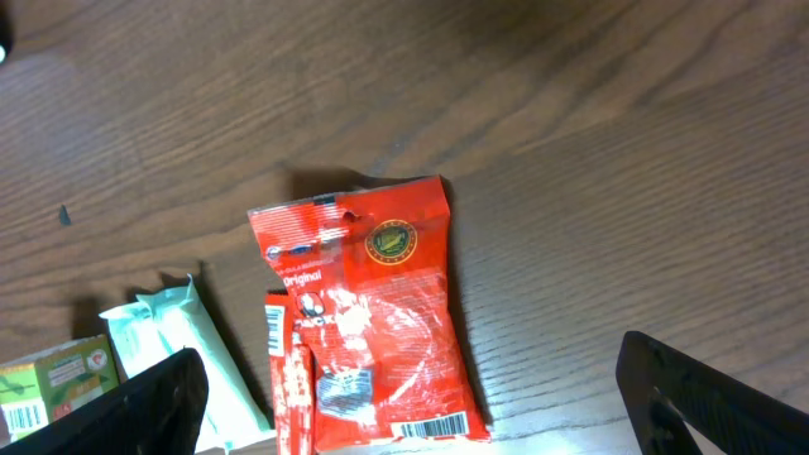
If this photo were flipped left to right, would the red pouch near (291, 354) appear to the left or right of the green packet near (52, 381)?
Left.
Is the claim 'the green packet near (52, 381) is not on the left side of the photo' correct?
No.
